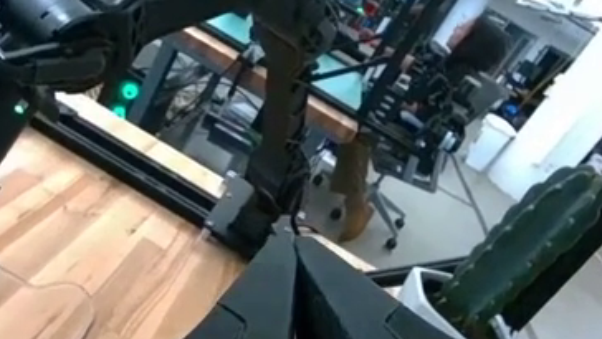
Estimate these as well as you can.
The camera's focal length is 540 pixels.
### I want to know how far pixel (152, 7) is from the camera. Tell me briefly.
Close to 36.3 centimeters.

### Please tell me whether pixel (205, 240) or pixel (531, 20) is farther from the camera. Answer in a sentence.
The more distant is pixel (531, 20).

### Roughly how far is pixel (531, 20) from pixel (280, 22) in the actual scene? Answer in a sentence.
It comes to 558.9 centimeters.

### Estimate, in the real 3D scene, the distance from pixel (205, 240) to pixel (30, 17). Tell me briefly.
Best guess: 47.4 centimeters.

